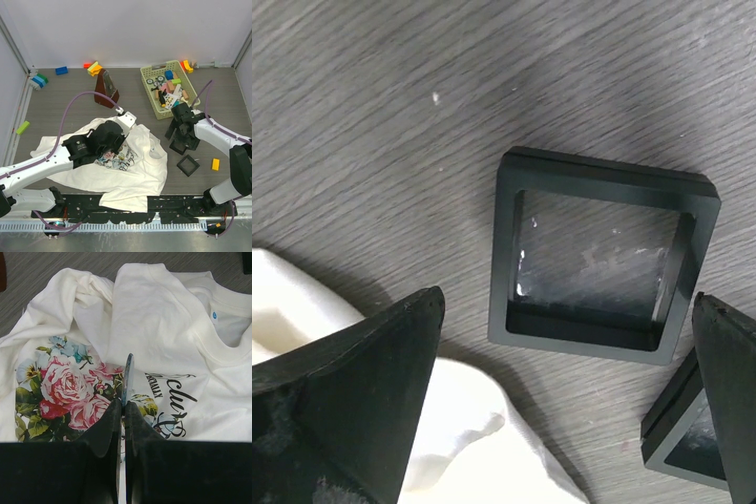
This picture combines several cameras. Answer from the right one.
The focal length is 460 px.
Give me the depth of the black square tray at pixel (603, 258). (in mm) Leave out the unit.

169

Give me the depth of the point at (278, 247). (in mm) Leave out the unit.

198

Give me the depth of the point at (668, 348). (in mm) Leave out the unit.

159

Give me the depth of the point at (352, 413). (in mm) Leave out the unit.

96

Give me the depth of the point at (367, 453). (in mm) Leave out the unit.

102

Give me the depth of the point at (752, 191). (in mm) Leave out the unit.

145

